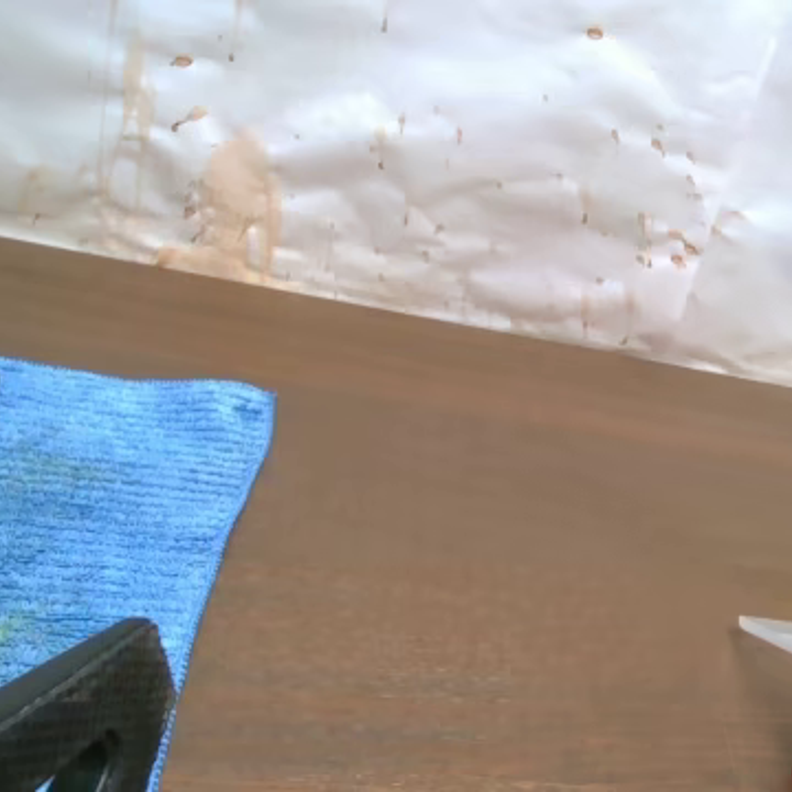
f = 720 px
**Work out how far the gripper fingertips are from the blue cloth at (x=49, y=535). I need it in centimetres.**
29.0

